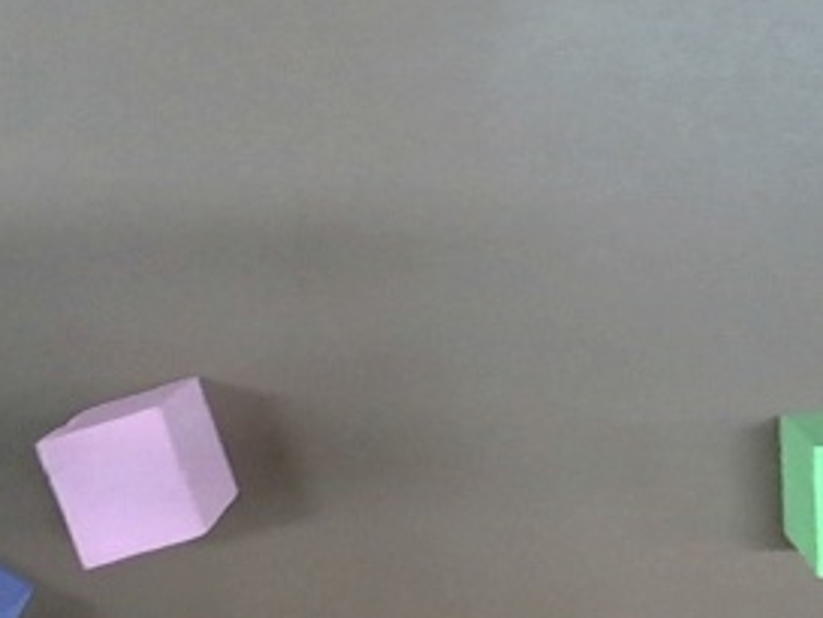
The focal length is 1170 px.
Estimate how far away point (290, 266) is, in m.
0.54
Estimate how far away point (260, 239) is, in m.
0.54
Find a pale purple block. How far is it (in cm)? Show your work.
Location: (137, 468)
Endpoints: (57, 502), (220, 446)
Span in pixels = √((220 − 57)² + (502 − 446)²) = 172 px
Actual span ≈ 7.5 cm
Depth = focal length × actual span ÷ span in pixels = 1170 × 7.5 ÷ 172 = 51.0 cm
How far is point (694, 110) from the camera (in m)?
0.52
